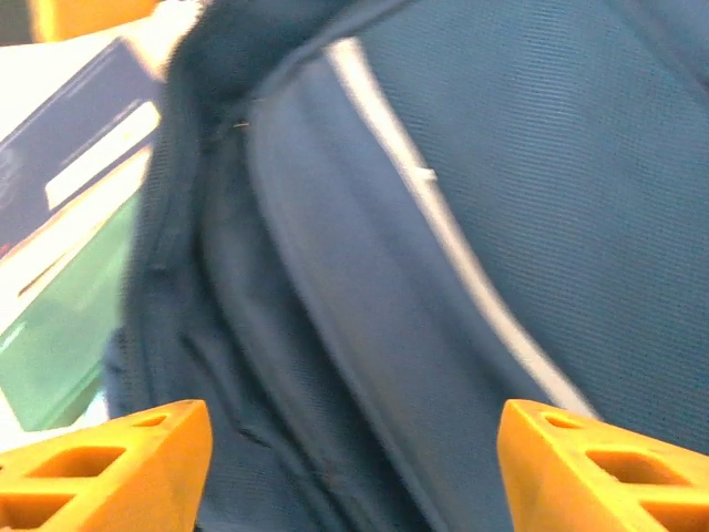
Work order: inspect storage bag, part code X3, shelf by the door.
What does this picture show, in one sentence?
It is a close-up of a dark blue fabric item with a light strip across it, seen between two orange gripper fingers.
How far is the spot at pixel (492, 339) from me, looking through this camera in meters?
~0.147 m
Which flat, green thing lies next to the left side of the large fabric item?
A smooth, green, sheet-like item
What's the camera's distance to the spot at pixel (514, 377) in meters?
~0.144 m
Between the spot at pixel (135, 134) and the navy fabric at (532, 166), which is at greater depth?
the spot at pixel (135, 134)
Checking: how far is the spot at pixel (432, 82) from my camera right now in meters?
~0.166 m
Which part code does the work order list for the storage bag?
X3
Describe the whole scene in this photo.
A navy fabric item with a pale diagonal strip and a zipper-like edge fills most of the view. To its left are blurry flat items, including a dark blue one with a white label and a green one. Two orange gripper fingers reach in from the bottom corners.
